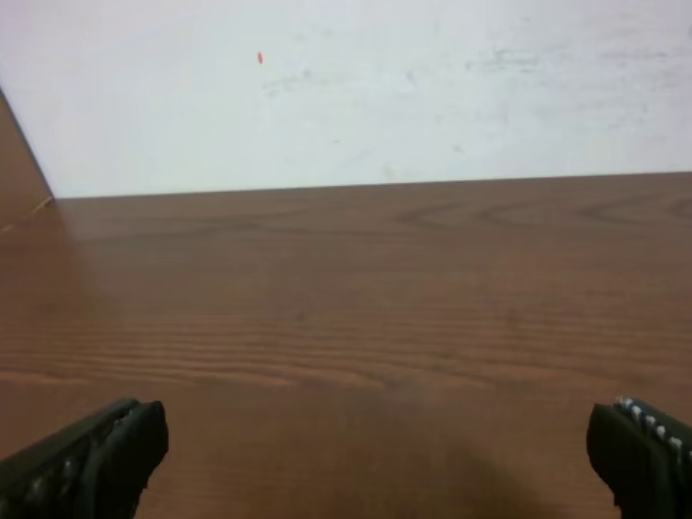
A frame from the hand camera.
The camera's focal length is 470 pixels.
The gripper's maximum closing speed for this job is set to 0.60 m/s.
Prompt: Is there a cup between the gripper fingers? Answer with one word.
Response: No

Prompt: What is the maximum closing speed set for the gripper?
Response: The maximum closing speed is set to 0.60 m/s.

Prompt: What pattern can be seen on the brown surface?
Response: It has a wood grain pattern of darker wavy lines.

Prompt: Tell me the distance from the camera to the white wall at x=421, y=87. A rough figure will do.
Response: 55 centimeters

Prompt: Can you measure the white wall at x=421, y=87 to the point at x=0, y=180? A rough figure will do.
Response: 54 centimeters

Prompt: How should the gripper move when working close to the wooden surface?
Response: It should come down slowly and press lightly so the fingers don't scratch the wood.

